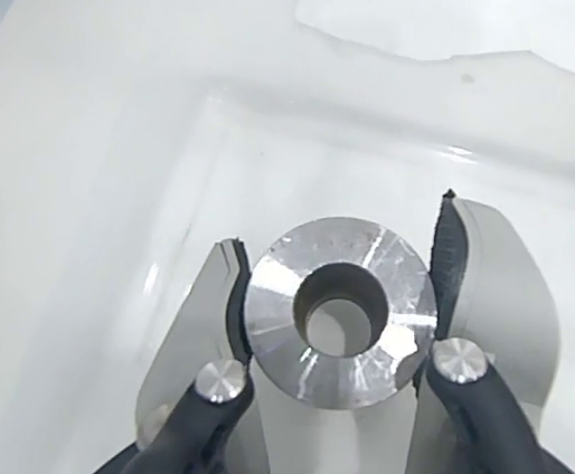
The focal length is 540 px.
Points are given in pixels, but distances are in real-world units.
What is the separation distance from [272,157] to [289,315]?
8.0cm

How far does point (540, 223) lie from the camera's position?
0.158 meters

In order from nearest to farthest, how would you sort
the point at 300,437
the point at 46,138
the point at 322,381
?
the point at 322,381
the point at 46,138
the point at 300,437

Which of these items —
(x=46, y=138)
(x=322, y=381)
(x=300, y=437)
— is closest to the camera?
(x=322, y=381)

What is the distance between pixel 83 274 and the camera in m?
0.159

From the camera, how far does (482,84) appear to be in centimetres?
13.7

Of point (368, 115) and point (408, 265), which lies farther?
point (368, 115)

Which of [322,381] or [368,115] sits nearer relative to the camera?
[322,381]

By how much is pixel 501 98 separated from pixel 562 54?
0.024m

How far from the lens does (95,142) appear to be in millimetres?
150

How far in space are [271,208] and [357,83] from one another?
0.151ft

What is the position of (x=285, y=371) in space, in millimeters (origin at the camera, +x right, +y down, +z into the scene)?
(-1, 25, 102)

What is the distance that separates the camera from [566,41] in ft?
0.369

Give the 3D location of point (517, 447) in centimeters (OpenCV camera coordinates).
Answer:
(3.2, 3.0, 7.1)

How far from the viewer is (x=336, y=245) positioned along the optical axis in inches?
4.29

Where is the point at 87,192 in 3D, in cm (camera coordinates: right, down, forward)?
(-5.5, -1.2, 15.4)

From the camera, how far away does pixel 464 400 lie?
3.13 inches

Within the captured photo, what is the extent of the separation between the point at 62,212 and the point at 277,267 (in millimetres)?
68

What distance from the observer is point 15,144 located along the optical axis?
0.392ft

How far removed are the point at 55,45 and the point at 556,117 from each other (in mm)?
124

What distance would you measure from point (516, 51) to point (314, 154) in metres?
0.071

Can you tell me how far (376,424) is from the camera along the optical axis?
15.0cm
